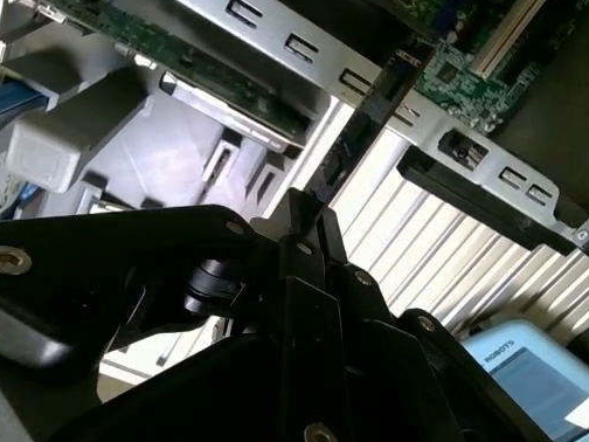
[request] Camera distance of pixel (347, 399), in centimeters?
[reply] 7.2 centimeters
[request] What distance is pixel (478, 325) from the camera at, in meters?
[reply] 0.435 meters
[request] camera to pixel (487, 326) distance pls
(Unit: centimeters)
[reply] 42.0 centimeters
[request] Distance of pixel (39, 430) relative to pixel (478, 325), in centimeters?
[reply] 43.5 centimeters
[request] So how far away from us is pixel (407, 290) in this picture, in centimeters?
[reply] 42.1 centimeters
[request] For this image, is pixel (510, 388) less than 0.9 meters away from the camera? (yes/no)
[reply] yes
